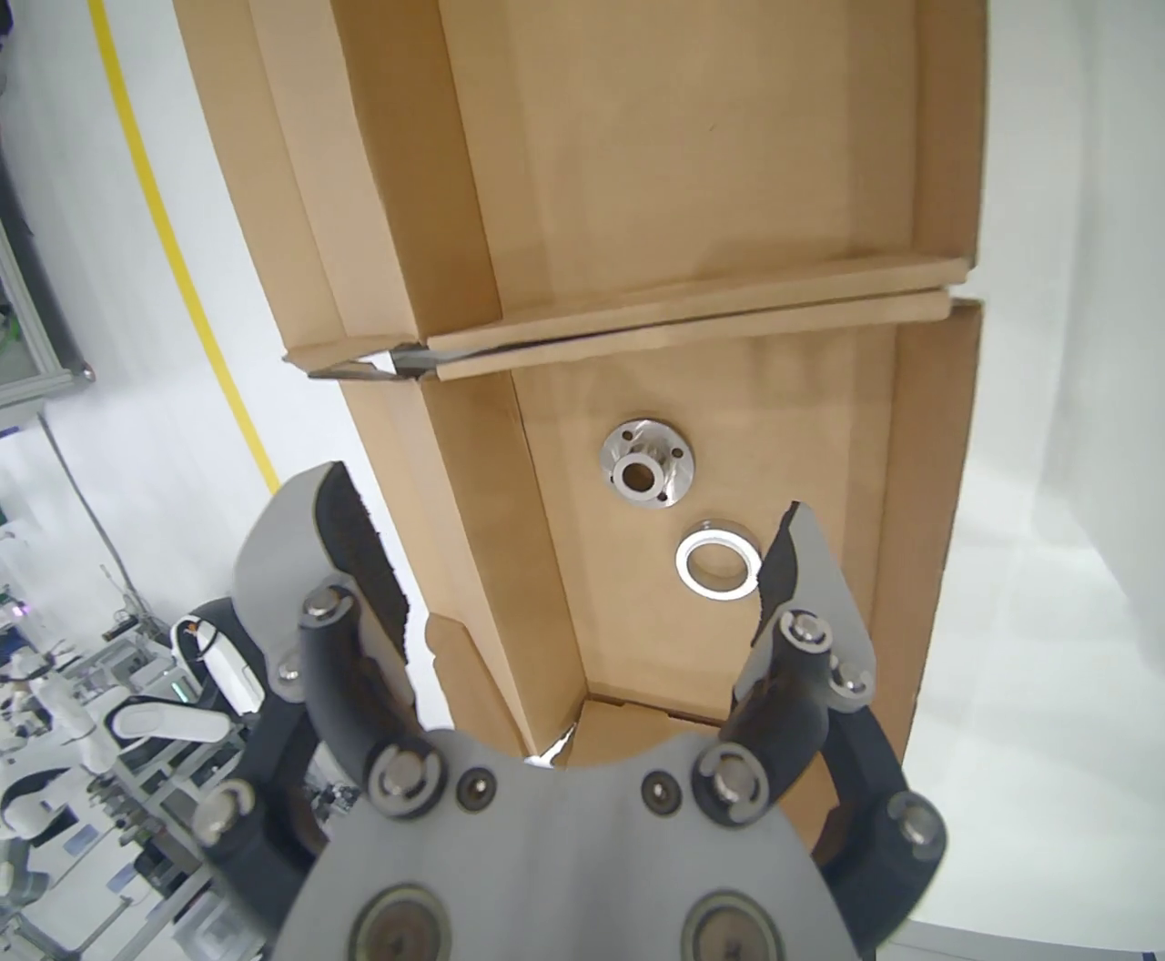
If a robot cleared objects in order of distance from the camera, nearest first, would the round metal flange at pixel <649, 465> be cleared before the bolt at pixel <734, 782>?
No
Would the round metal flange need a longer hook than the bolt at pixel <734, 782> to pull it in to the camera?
Yes
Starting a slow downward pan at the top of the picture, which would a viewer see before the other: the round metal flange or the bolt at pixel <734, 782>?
The round metal flange
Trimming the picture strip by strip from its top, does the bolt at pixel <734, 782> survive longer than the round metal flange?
Yes
